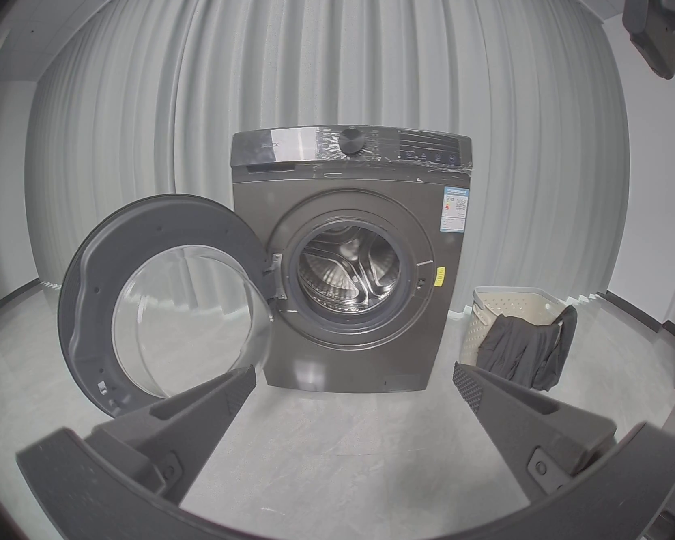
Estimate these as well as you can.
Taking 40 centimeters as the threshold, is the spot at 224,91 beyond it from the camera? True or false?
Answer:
true
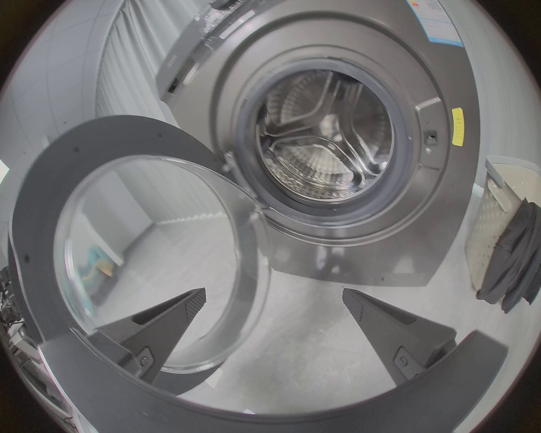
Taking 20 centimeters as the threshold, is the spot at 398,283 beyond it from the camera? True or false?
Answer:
true
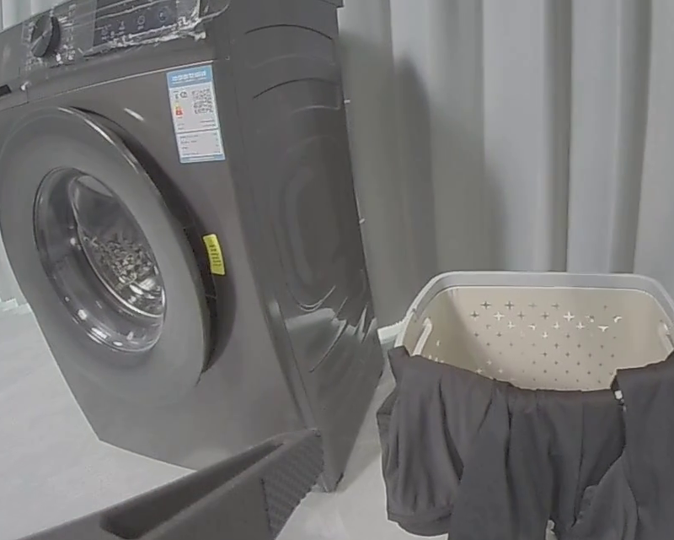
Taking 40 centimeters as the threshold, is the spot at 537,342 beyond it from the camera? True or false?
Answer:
true
